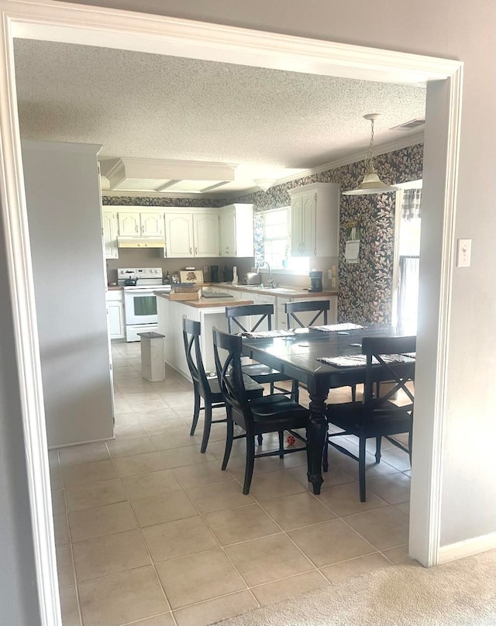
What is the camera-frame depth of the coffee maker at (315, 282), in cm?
579.3
